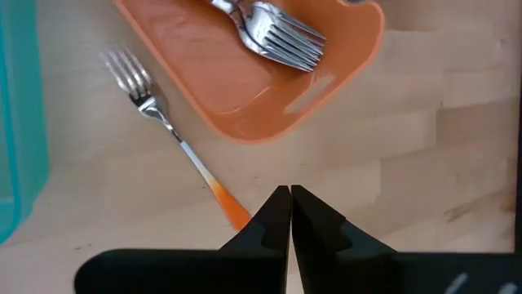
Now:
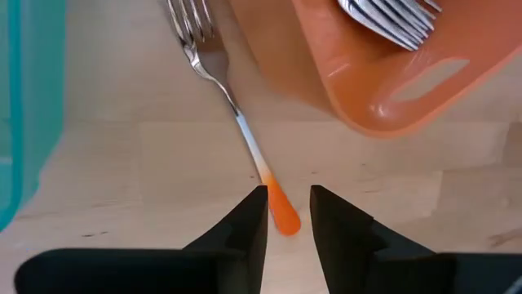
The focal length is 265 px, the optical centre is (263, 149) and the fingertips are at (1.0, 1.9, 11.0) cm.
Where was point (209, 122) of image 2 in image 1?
[159, 150]
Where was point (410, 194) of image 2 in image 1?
[352, 184]
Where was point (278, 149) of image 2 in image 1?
[221, 162]
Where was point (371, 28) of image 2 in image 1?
[273, 59]
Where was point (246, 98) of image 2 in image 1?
[186, 128]
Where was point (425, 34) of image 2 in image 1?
[317, 58]
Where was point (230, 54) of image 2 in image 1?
[169, 98]
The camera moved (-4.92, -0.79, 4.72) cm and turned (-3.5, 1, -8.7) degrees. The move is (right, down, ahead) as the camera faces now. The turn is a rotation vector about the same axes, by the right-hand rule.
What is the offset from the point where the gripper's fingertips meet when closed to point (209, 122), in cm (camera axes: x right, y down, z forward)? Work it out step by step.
Match in image 1: (159, 150)
Lens distortion: small
With the camera's turn undone = (159, 150) rotated by (3.5, -1, 8.7) degrees = (156, 118)
Disparity in x = 156 − 209 = -53 px
Pixels from centre = 156 − 263 = -107 px
Depth = (focal length × move right − pixels from centre × move ahead) / disparity = (265 × (-4.92) − (-107) × 4.72) / (-53) = (-1303.8 − (-505.04)) / (-53) = -798.76 / (-53) = 15.1 cm
Right of the camera = (x − centre x) × depth / focal length = (209 − 263) × 15.1 / 265 = -3.1 cm
Down from the camera = (y − centre y) × depth / focal length = (122 − 149) × 15.1 / 265 = -1.5 cm
Offset = (right, down, depth) − fingertips = (-3.1, -1.5, 15.1) − (1.0, 1.9, 11.0) = (-4.1, -3.4, 4.1) cm
Would the fingertips close on that exact spot? no
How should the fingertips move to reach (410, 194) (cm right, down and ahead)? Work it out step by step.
Match in image 1: (352, 184)
Lens distortion: small
With the camera's turn undone = (352, 184) rotated by (3.5, -1, 8.7) degrees = (341, 180)
Disparity in x = 341 − 410 = -69 px
Pixels from centre = 341 − 263 = 78 px
Depth = (focal length × move right − pixels from centre × move ahead) / disparity = (265 × (-4.92) − 78 × 4.72) / (-69) = (-1303.8 − 368.16) / (-69) = -1671.96 / (-69) = 24.2 cm
Right of the camera ≈ 13.6 cm
Down from the camera ≈ 4.2 cm
Offset = (right, down, depth) − fingertips = (13.6, 4.2, 24.2) − (1.0, 1.9, 11.0) = (12.6, 2.3, 13.2) cm
Would the fingertips close on that exact spot? no
